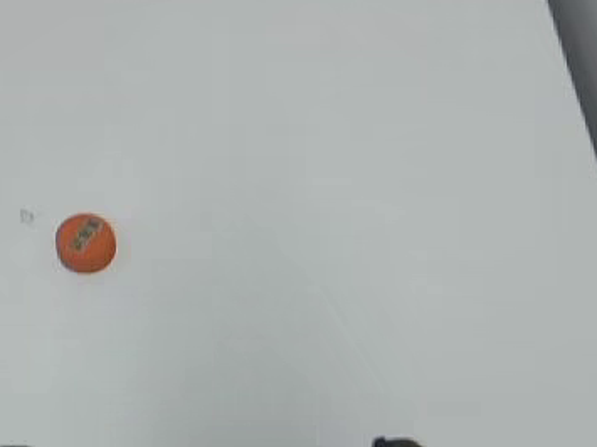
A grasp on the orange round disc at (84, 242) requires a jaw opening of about 0.03 m.
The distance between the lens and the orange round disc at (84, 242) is 0.40 m.
